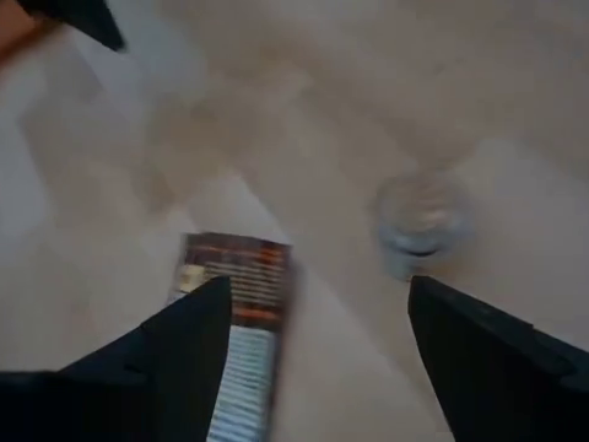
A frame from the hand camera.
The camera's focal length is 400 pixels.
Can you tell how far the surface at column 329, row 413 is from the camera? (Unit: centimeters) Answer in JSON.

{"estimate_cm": 19.7}

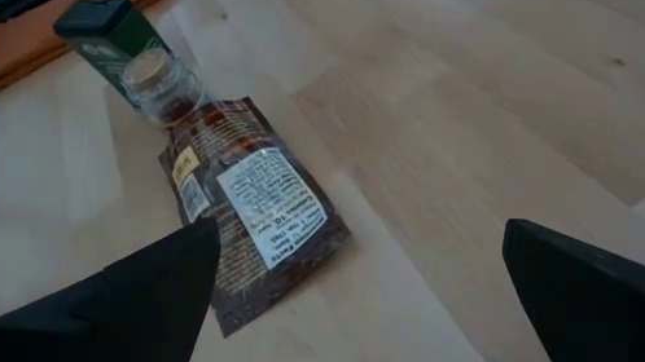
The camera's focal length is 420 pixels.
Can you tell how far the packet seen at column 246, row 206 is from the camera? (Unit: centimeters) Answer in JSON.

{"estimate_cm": 22.9}

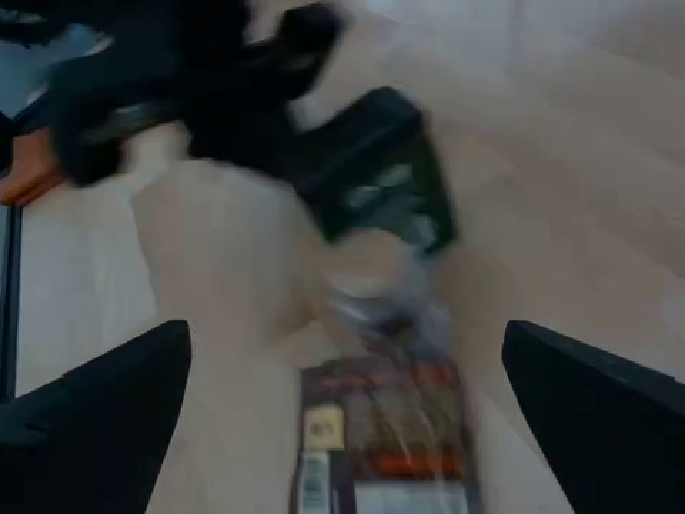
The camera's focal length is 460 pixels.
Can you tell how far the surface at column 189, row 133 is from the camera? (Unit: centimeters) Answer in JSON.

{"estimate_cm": 23.2}

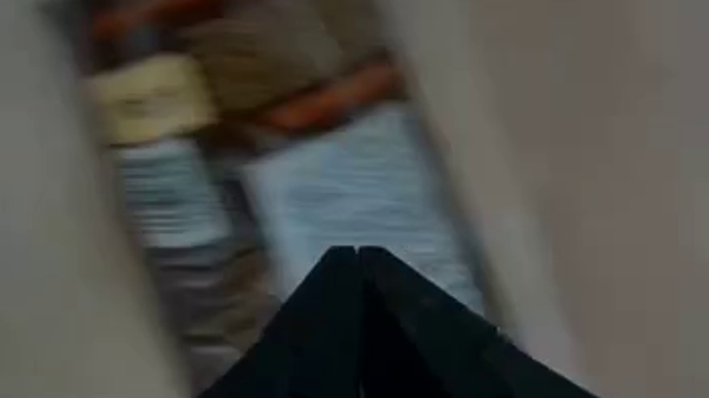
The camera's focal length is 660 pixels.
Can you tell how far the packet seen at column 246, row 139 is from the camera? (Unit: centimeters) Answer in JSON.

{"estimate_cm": 13.6}

